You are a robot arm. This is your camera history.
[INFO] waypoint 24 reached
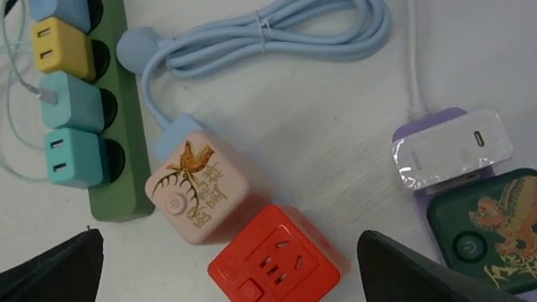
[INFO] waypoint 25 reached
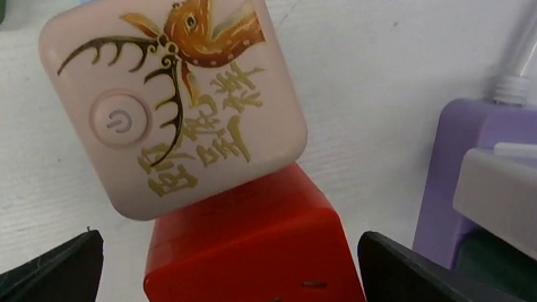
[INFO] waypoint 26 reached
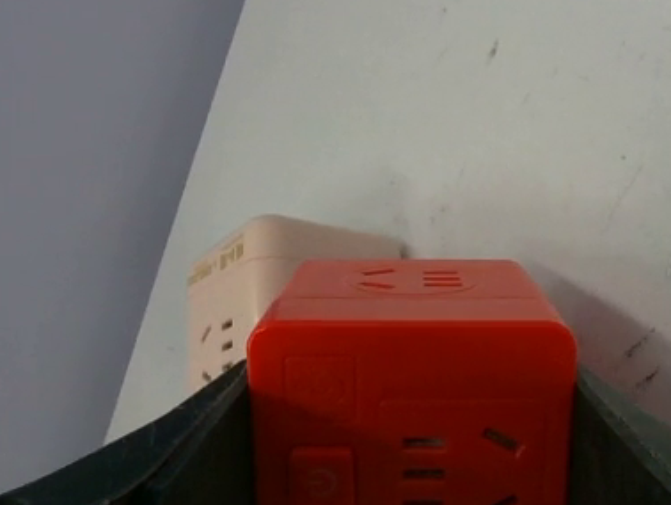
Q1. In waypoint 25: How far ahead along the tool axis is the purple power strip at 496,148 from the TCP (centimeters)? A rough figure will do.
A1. approx. 5 centimetres

